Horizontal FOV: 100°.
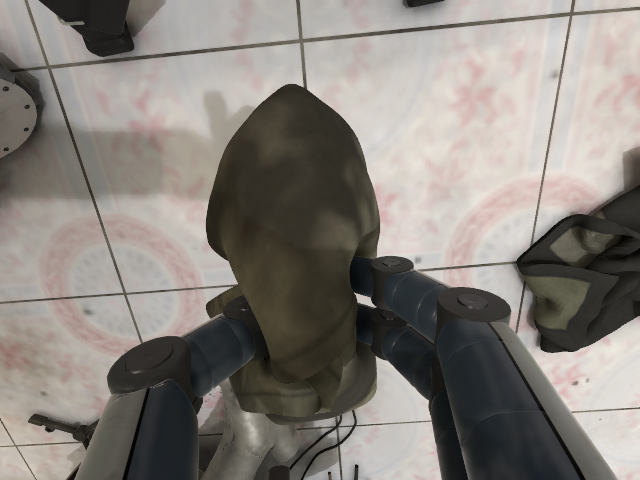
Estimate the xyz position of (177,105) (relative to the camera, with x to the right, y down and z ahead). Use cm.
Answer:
(-17.5, -16.5, 33.0)

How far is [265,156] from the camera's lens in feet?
0.300

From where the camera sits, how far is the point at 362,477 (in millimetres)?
538

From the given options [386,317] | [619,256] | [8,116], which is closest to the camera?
[386,317]

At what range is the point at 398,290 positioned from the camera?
9.0 centimetres

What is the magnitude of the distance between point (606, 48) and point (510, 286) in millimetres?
311

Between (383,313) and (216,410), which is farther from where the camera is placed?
(216,410)

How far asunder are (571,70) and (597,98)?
0.164ft

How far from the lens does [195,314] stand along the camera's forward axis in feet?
1.384

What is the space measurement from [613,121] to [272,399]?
496 millimetres

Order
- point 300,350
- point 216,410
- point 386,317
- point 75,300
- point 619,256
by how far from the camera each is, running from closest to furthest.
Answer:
1. point 300,350
2. point 386,317
3. point 619,256
4. point 75,300
5. point 216,410

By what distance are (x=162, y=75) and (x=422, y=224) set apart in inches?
14.90

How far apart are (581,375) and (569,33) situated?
517 mm

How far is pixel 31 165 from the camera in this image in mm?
352

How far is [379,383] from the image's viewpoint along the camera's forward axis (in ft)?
1.524

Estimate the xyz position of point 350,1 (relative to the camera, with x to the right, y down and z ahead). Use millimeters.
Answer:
(34, -264, 298)

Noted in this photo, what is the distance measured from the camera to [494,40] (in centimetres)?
30.9

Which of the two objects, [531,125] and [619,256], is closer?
[531,125]

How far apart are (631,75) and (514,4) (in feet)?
0.556

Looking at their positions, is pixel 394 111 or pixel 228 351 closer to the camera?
pixel 228 351

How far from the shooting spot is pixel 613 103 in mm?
330

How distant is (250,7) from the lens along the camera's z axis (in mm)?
300

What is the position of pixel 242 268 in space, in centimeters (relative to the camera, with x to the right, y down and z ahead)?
(-2.5, 0.9, 8.6)
